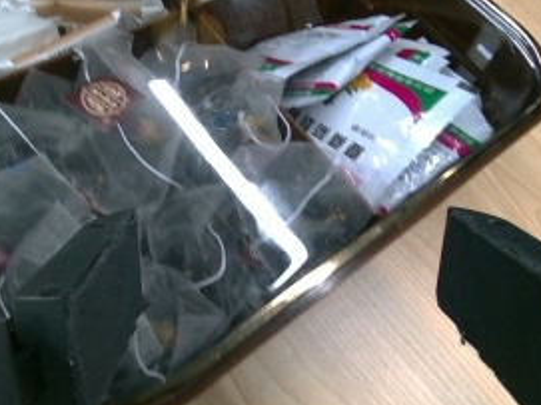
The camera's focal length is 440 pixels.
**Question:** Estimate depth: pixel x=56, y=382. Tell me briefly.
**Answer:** 63 mm from the camera.

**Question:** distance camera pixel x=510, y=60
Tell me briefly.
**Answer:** That's 212 mm.

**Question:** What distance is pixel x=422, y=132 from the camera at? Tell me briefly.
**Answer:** Approximately 182 mm.

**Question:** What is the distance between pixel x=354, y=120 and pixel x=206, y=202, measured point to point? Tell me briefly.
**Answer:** 82 mm or so.

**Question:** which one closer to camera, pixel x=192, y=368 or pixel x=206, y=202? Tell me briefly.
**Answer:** I'd say pixel x=192, y=368.

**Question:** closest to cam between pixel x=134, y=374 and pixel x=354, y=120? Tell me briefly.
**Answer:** That would be pixel x=134, y=374.

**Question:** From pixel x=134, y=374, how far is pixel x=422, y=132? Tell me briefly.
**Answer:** Just about 141 mm.

